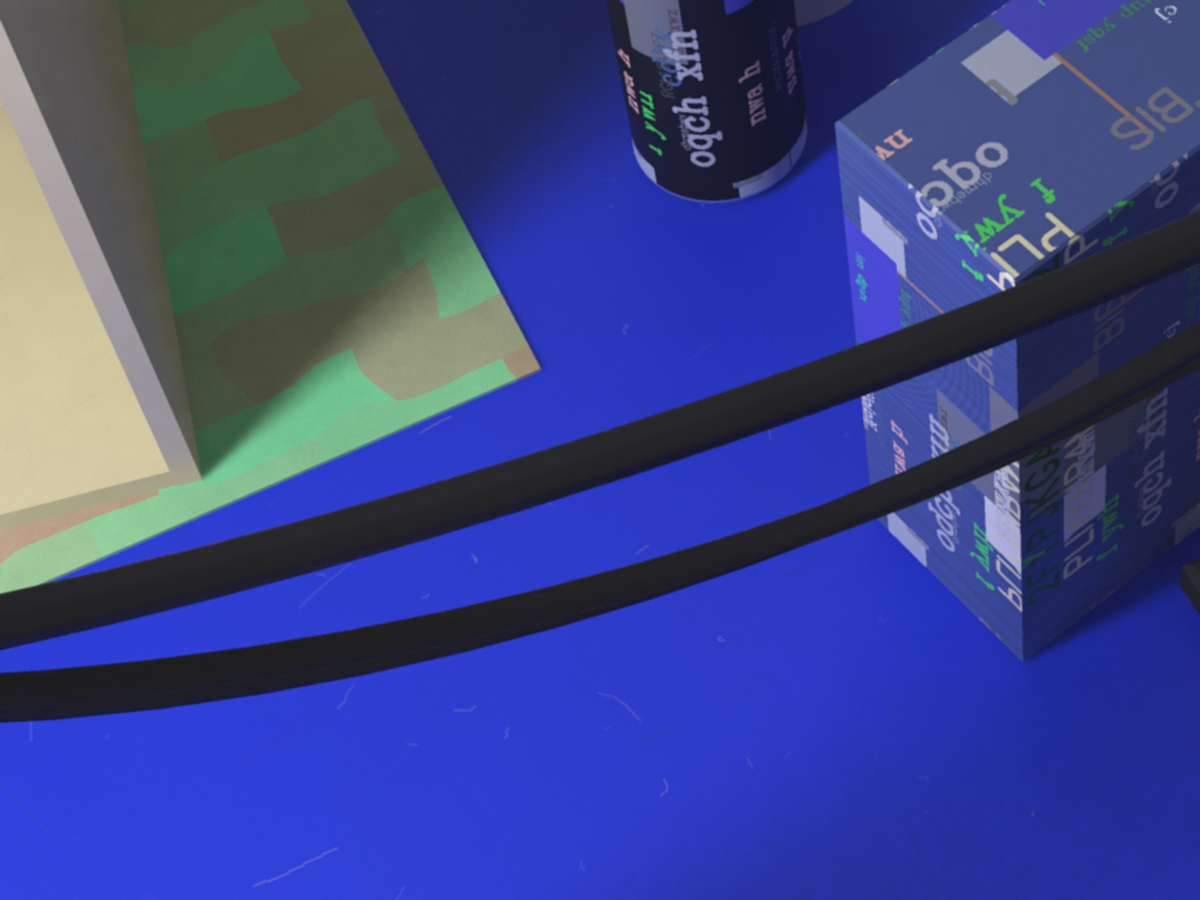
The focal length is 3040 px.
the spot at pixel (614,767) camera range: 813mm
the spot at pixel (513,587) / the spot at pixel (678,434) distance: 277mm
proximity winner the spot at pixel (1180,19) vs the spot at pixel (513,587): The spot at pixel (1180,19)
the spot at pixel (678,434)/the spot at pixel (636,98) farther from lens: The spot at pixel (636,98)
